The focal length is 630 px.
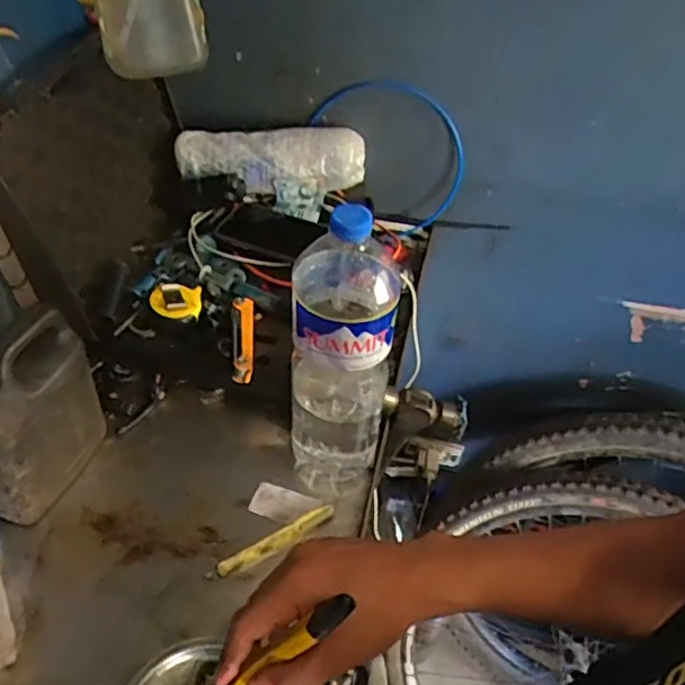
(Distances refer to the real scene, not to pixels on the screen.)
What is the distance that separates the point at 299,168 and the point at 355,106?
11.6 cm

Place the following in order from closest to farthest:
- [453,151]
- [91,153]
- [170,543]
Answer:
[170,543]
[91,153]
[453,151]

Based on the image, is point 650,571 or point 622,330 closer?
point 650,571

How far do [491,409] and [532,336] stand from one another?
0.702 ft

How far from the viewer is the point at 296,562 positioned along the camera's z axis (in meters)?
0.414

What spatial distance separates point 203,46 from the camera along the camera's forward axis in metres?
0.366

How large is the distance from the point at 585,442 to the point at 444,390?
28.7 cm

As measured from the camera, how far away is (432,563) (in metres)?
0.424

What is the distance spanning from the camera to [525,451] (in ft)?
3.531

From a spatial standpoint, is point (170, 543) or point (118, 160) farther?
point (118, 160)

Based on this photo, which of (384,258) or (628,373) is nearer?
(384,258)

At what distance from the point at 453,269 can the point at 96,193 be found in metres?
0.535

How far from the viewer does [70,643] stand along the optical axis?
54.2cm

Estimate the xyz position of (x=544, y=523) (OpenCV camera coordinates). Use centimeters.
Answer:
(33.9, 30.3, 106.2)

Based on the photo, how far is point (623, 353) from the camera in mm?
1048

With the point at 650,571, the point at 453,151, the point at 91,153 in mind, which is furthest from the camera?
the point at 453,151

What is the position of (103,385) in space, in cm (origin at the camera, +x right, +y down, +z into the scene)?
(-27.6, 5.0, 73.2)

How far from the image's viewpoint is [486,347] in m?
1.109

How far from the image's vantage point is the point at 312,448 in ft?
2.109

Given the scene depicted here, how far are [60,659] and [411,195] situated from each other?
2.510 feet

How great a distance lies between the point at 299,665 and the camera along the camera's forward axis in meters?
0.398

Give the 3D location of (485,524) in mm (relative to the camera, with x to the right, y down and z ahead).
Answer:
(240, 307, 1069)

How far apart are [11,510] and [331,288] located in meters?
0.358
